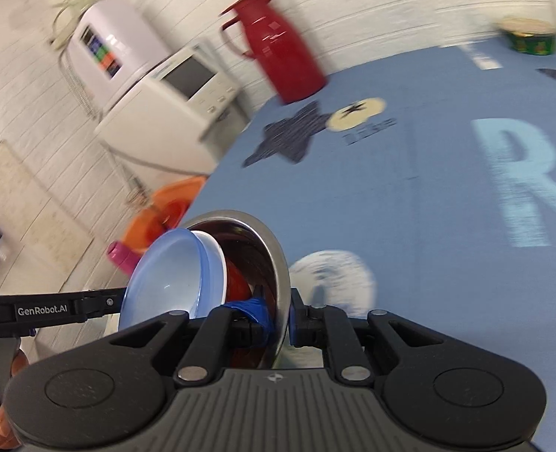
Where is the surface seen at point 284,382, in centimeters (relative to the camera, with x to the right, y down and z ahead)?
(0.1, 3.4, 5.4)

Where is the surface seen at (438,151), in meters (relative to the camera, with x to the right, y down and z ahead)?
(0.188, -0.087, 0.278)

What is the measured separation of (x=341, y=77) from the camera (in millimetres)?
591

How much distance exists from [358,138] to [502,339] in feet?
1.063

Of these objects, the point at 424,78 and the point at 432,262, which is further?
the point at 424,78

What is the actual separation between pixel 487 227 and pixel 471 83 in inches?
11.66

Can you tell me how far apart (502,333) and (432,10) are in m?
0.652

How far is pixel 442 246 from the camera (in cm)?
20.9

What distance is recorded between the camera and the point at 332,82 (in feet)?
1.956

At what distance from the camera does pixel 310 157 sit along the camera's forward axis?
0.412 metres

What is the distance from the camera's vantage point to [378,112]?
0.398 meters

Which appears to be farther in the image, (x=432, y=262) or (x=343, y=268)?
(x=343, y=268)

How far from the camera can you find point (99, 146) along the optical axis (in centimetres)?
85.9

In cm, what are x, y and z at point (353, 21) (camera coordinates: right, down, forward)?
(17.9, -48.5, 51.0)

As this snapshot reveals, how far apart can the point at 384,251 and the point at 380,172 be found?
0.114 meters

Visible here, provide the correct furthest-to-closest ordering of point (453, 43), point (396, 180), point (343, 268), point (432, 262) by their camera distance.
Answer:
point (453, 43) → point (396, 180) → point (343, 268) → point (432, 262)

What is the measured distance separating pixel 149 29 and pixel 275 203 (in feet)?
2.157

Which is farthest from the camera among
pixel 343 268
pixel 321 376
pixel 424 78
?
pixel 424 78

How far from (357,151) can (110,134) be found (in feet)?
2.584

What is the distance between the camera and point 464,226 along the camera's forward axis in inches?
8.12

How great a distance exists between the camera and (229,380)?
0.178ft

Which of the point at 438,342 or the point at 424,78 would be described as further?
the point at 424,78

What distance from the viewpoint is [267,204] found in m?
0.388
